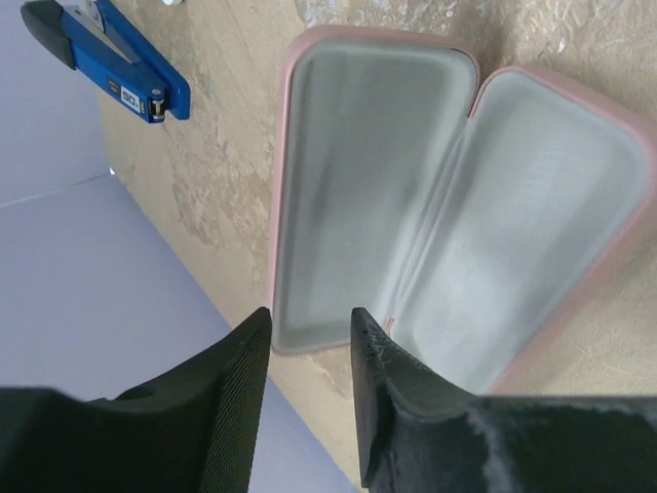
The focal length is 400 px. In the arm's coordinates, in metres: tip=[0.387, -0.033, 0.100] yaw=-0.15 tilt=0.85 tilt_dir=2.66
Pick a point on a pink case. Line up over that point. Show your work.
Pink case: at (452, 195)
Spot straight below the gripper: (433, 241)
Gap right in the image ≈ 0.004 m
Gap up in the image ≈ 0.026 m
Image right, in the arm's axes = (cos(yaw), sin(yaw)) = (cos(-0.15), sin(-0.15)) = (0.989, -0.149)
Image up, in the arm's axes = (-sin(yaw), cos(yaw)) = (0.149, 0.989)
Move = gap right * image right + gap up * image up = 0.004 * (0.989, -0.149) + 0.026 * (0.149, 0.989) = (0.008, 0.025) m
New position = tip + move = (0.387, -0.033) + (0.008, 0.025) = (0.395, -0.008) m
Distance to move = sqrt(0.008^2 + 0.025^2) = 0.026 m
Lined up before the move (within 0.02 m)? 0.026 >= 0.02, so no
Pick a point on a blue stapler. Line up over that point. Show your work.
Blue stapler: at (123, 72)
Spot straight below the gripper: (433, 241)
Gap right in the image ≈ -0.247 m
Gap up in the image ≈ 0.051 m
Image right, in the arm's axes = (cos(yaw), sin(yaw)) = (cos(-0.15), sin(-0.15)) = (0.989, -0.149)
Image up, in the arm's axes = (-sin(yaw), cos(yaw)) = (0.149, 0.989)
Move = gap right * image right + gap up * image up = -0.247 * (0.989, -0.149) + 0.051 * (0.149, 0.989) = (-0.237, 0.087) m
New position = tip + move = (0.387, -0.033) + (-0.237, 0.087) = (0.150, 0.054) m
Distance to move = sqrt((-0.237)^2 + 0.087^2) = 0.252 m
Lined up before the move (within 0.02 m)? 0.252 >= 0.02, so no
